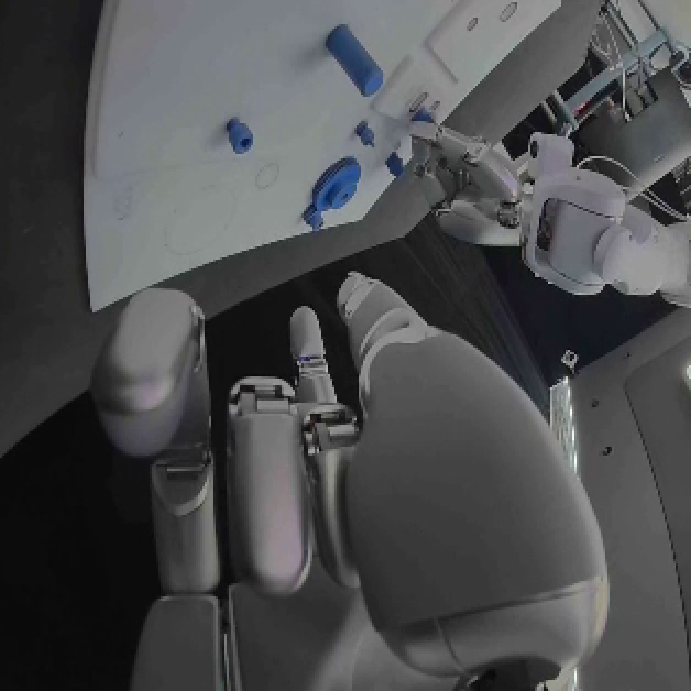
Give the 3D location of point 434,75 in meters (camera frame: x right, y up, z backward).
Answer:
(0.082, 0.218, -0.244)

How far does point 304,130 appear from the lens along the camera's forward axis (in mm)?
204

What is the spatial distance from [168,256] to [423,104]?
0.274 metres

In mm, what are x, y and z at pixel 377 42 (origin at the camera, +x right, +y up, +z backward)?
(18, 176, -174)

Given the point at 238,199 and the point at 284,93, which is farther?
the point at 238,199

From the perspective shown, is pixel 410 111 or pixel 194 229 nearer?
pixel 194 229

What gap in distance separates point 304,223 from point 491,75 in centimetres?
30.2

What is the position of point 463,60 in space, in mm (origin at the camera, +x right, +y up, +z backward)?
(112, 239, -239)

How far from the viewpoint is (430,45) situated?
0.201m

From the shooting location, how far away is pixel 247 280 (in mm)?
379

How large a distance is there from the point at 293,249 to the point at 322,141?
17.8 cm

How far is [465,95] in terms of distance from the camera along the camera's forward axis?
0.316 m

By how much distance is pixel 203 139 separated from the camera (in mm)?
145

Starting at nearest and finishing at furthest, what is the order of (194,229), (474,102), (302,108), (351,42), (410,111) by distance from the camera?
(351,42) < (302,108) < (194,229) < (410,111) < (474,102)

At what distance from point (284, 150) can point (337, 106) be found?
0.049 m

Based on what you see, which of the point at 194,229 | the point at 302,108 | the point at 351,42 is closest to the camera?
the point at 351,42

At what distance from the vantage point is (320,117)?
0.668 ft

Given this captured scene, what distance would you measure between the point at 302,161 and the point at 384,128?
0.330 feet

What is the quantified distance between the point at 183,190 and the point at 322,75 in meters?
0.109

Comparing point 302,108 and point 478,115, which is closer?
point 302,108

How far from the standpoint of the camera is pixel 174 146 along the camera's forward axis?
0.133 m

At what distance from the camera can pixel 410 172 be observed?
459 mm

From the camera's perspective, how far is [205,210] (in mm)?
211
